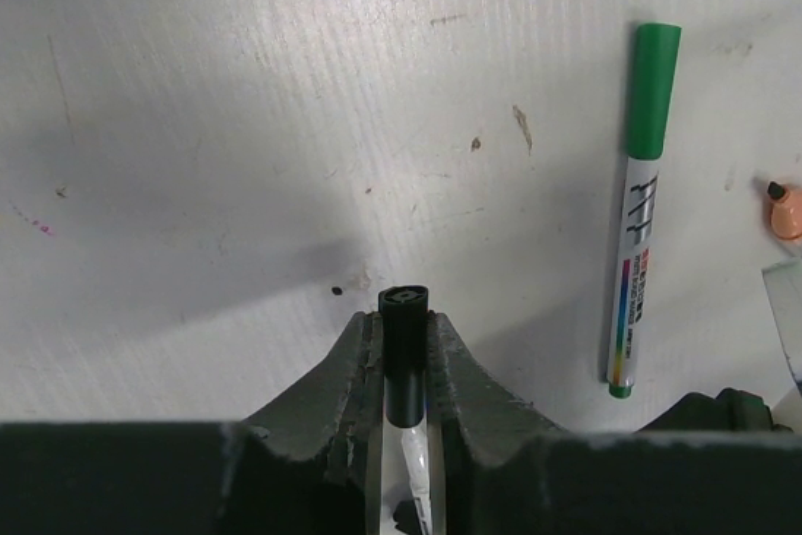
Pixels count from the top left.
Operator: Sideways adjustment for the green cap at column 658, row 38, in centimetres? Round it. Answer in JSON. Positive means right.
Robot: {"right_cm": 7}
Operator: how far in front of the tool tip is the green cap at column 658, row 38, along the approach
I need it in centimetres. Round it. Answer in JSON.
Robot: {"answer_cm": 8}
